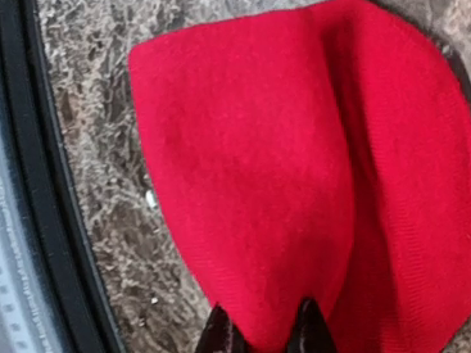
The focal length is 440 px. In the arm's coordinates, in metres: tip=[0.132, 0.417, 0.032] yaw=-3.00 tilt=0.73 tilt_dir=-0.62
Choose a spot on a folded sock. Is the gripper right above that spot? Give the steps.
Folded sock: pixel (313, 194)
Where the gripper would land: (267, 325)
Offset right in the image ≈ 0.009 m
Offset up in the image ≈ 0.026 m
Image right, in the arm's axes = (cos(yaw), sin(yaw)) = (cos(-3.00), sin(-3.00)) = (-0.990, -0.141)
Image up, in the arm's axes = (-sin(yaw), cos(yaw)) = (0.141, -0.990)
Move = offset right × image right + offset up × image up = 0.009 × (-0.990, -0.141) + 0.026 × (0.141, -0.990) = (-0.005, -0.027) m
New position = tip + move = (0.132, 0.417) + (-0.005, -0.027) = (0.127, 0.390) m
Length of the move = √((-0.005)² + (-0.027)²) = 0.027 m
Lined up (within 0.02 m)? 0.027 ≥ 0.02, so no
